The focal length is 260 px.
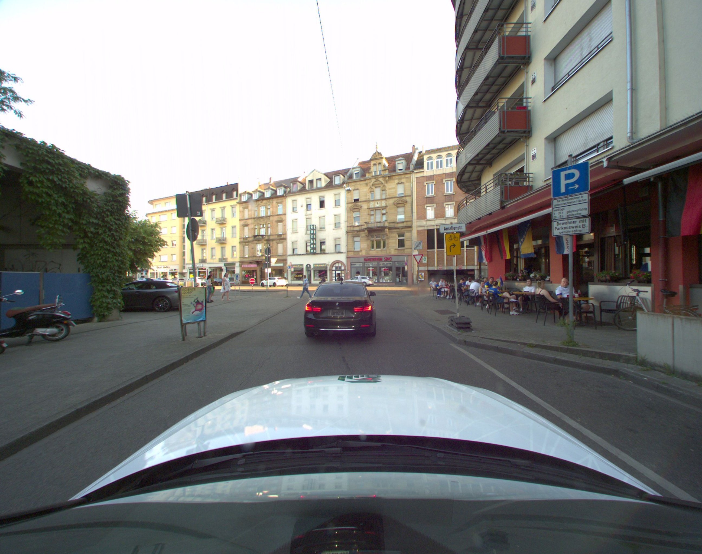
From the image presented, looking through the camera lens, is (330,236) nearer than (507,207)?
No

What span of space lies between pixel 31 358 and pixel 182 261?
212 ft

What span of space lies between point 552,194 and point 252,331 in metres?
8.16

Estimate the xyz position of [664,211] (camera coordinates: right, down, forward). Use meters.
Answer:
(6.68, -1.37, 5.68)

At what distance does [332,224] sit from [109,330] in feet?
124

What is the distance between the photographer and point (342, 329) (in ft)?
19.4

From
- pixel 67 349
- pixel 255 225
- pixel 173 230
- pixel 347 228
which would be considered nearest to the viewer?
pixel 67 349

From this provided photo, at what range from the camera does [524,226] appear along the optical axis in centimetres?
1047

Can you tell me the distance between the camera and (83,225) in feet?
26.6

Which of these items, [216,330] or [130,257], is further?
[130,257]

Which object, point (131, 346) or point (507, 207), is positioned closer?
point (131, 346)

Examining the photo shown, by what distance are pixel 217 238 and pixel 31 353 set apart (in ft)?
179

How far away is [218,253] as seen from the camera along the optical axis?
177 feet

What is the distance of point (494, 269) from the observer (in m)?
13.3

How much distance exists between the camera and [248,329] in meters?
8.20

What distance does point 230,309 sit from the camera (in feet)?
42.3

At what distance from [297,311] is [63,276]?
7422 millimetres

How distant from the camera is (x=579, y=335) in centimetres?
589

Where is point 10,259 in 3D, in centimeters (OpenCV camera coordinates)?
(-1176, -53, 893)

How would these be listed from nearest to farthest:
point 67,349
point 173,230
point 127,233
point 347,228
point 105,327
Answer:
point 67,349 → point 105,327 → point 127,233 → point 347,228 → point 173,230

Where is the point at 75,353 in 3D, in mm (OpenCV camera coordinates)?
(-5507, 1503, 5152)

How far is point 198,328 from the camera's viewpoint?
305 inches

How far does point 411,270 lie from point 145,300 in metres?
32.4
